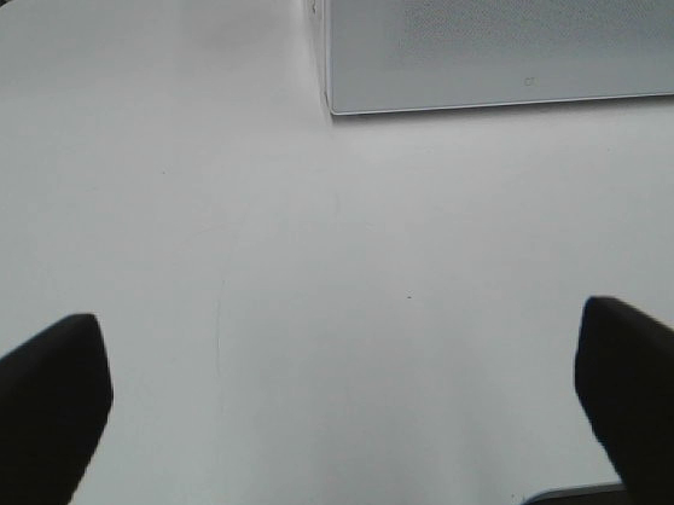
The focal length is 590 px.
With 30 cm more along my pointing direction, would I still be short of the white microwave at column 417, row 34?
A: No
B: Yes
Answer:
B
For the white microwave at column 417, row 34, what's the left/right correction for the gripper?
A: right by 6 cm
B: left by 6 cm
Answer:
A
